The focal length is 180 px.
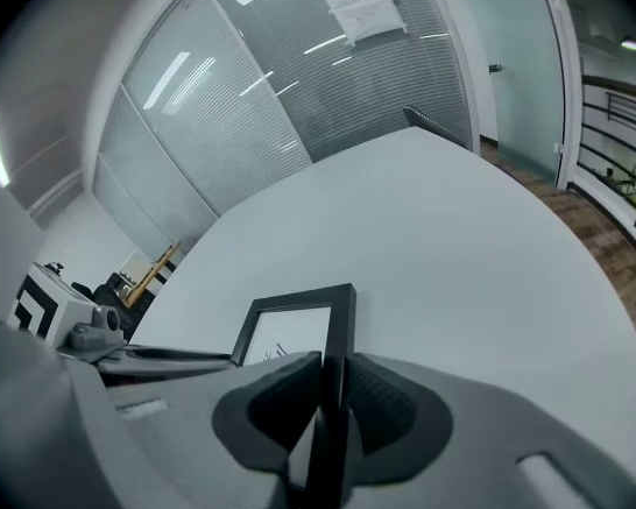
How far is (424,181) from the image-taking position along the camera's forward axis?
0.237 metres

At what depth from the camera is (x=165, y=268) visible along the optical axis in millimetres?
1845

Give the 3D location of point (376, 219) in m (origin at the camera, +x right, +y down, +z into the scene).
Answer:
(0.077, -0.047, 0.224)

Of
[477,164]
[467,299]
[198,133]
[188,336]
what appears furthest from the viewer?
[198,133]

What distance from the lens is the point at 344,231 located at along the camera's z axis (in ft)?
0.790

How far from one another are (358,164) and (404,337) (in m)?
0.433

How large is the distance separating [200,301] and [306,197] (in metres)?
0.329

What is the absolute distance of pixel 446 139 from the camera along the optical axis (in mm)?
450

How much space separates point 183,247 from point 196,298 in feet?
8.174

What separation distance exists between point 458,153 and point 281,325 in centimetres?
40.3

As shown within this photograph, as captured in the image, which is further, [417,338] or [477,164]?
[477,164]

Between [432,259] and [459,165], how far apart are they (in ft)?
0.692

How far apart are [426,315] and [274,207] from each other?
1.525ft

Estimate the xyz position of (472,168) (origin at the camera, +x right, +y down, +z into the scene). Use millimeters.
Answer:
(236, -139, 204)

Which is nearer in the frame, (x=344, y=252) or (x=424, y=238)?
(x=424, y=238)

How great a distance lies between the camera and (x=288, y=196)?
508mm

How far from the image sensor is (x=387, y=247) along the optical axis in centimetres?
18.0

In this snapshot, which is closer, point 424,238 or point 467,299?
point 467,299

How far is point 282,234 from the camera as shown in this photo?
33.3 centimetres

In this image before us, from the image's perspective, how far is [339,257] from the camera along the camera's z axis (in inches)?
8.07

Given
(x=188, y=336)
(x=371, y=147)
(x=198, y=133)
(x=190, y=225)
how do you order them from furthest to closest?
(x=190, y=225)
(x=198, y=133)
(x=371, y=147)
(x=188, y=336)

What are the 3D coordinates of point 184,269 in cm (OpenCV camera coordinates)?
(-50.4, 5.1, 58.5)

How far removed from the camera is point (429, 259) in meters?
0.144
